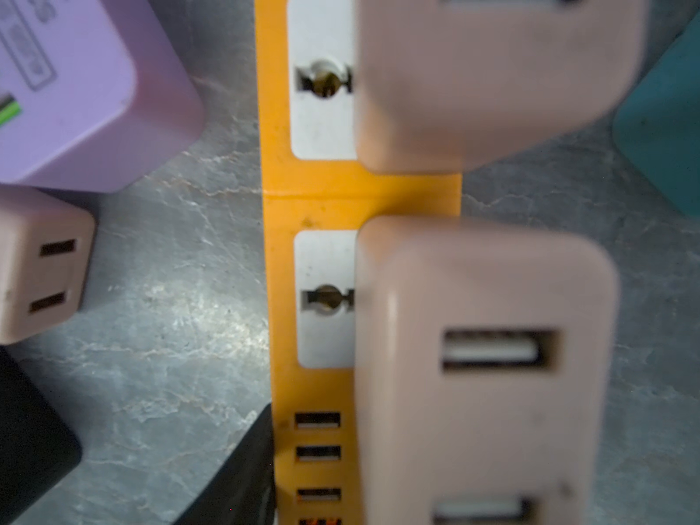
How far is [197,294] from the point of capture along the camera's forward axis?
11.1cm

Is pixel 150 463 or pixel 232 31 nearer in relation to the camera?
pixel 232 31

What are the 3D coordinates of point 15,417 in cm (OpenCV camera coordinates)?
(-12.1, 5.2, 11.2)

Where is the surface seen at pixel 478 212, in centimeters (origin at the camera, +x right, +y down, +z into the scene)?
(4.5, -1.6, 10.1)

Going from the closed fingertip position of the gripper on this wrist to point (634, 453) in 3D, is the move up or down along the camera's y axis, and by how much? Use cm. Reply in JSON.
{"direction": "down", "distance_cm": 2.2}

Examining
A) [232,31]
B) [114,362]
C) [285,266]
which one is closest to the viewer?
[285,266]

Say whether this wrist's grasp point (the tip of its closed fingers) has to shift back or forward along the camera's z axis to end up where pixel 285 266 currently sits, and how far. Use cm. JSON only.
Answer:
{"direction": "back", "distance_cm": 2.1}

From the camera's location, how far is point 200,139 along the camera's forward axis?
0.102m

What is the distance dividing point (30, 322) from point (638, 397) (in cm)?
21.3

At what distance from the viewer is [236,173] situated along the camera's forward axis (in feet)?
0.338

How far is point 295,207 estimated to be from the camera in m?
0.072

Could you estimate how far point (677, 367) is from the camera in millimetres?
107

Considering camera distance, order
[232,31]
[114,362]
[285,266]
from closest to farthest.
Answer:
[285,266]
[232,31]
[114,362]

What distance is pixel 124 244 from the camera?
109 millimetres

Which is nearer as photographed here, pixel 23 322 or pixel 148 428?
pixel 23 322

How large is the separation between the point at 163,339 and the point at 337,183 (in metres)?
0.092

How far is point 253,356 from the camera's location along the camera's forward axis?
114mm

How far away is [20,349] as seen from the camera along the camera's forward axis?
118mm

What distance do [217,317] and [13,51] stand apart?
3.28 inches

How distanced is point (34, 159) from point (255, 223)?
0.182 feet

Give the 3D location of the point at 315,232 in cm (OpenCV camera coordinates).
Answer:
(-0.8, -0.7, 7.3)

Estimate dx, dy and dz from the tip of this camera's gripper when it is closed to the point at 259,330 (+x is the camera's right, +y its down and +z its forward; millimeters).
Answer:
(-36, -24, 16)

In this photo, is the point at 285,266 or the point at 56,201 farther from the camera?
the point at 56,201

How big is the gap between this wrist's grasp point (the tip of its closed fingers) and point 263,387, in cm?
4.0

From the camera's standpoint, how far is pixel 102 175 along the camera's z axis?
0.091 m

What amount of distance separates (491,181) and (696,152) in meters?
0.051

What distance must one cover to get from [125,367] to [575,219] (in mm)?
174
